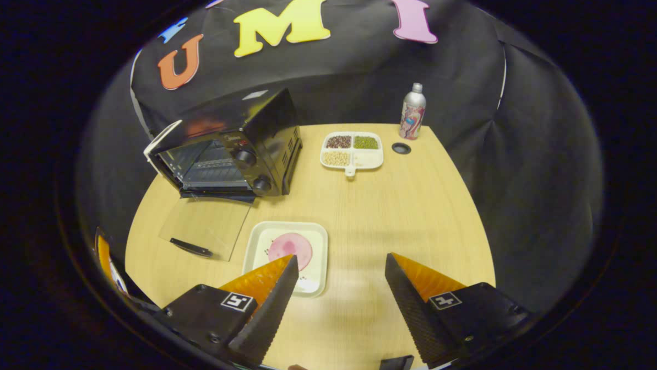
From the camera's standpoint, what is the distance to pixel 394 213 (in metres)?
0.339

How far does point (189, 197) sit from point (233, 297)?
0.510 meters

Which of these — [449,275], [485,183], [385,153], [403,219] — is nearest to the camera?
[449,275]

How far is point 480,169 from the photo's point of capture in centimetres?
70.1

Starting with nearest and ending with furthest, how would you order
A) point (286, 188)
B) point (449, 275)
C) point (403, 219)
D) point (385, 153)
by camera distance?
point (449, 275) < point (403, 219) < point (286, 188) < point (385, 153)

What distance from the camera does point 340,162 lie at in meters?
0.433

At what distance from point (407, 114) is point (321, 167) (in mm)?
316

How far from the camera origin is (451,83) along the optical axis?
47.6 cm

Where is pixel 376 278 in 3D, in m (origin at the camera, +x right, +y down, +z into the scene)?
(0.079, 0.179, 0.255)

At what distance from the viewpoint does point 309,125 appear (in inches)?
24.99

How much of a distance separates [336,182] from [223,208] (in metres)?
0.300

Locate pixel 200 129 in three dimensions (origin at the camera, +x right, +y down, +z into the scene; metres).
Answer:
(-0.263, -0.129, 0.277)

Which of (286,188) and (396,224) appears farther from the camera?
(286,188)

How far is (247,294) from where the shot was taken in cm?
7.9

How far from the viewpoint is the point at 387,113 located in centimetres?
64.4

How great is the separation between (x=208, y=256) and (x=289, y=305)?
22.5 centimetres

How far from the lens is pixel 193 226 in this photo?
0.366 metres

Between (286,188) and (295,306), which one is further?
(286,188)

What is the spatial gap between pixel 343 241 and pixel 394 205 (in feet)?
0.446

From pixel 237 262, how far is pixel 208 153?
1.388 feet

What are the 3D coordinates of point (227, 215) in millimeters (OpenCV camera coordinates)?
(-249, 84, 381)

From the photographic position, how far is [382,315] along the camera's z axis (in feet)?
0.671

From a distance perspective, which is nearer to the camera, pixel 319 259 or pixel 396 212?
pixel 319 259
